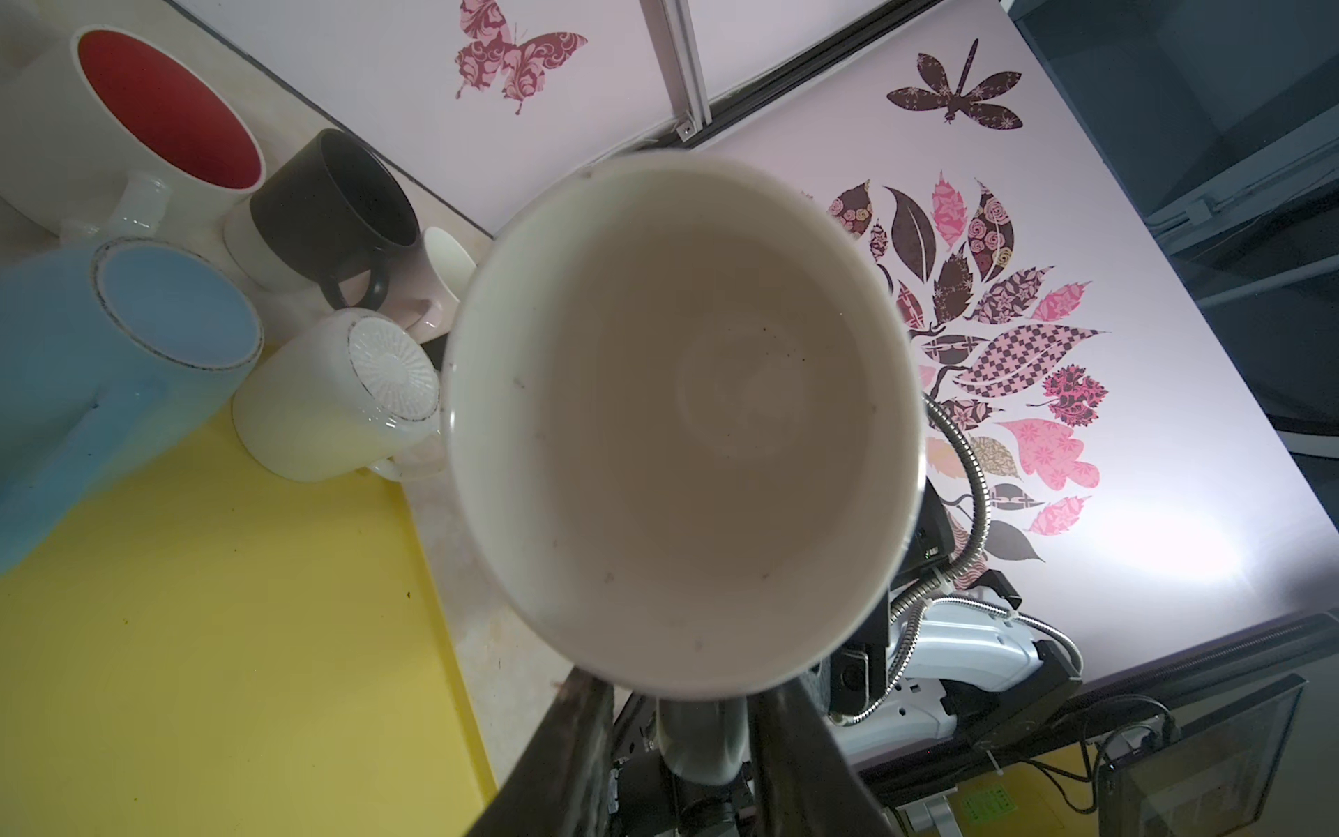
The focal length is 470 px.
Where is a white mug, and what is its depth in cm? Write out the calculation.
Location: (337, 405)
Opposite edges: (336, 312), (339, 474)
Apparent size = sqrt((339 - 336)^2 + (474 - 312)^2) = 162 px
True size: about 9.8 cm
Distance = focal length * true size / apparent size = 470 * 9.8 / 162 = 28.4 cm
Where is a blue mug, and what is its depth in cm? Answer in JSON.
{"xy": [132, 338], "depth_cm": 16.8}
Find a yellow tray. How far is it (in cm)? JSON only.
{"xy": [234, 687], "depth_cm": 23.7}
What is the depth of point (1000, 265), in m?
0.75
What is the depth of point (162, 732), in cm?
20.8
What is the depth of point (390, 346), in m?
0.32
